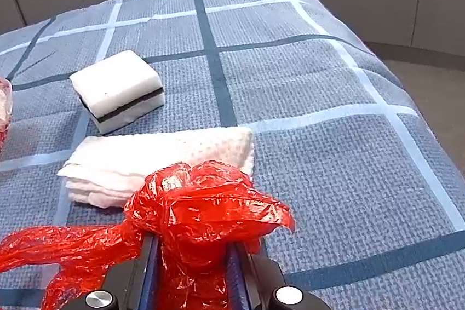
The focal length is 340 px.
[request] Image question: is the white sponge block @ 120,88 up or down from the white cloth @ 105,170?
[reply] up
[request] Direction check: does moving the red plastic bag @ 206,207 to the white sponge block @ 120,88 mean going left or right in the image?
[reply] left
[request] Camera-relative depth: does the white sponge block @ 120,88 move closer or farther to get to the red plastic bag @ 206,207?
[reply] closer
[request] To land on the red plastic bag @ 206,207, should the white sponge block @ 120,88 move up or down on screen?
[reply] down
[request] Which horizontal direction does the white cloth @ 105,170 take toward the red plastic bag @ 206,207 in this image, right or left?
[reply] right
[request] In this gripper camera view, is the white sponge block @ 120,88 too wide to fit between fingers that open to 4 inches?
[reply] no
